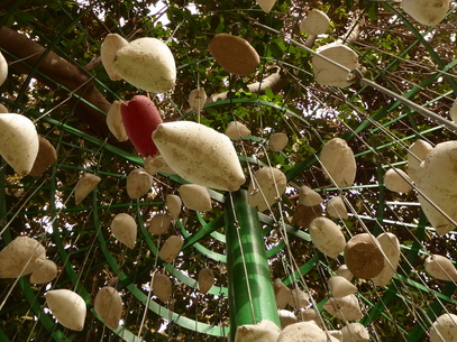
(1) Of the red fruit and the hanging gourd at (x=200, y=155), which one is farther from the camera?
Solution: the red fruit
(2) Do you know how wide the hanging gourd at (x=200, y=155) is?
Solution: 0.2 ft
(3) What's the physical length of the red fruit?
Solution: 0.3 ft
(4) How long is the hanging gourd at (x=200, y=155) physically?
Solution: 0.4 ft
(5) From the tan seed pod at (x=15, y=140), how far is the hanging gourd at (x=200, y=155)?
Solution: 1.0 ft
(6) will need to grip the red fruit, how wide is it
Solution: 0.2 ft
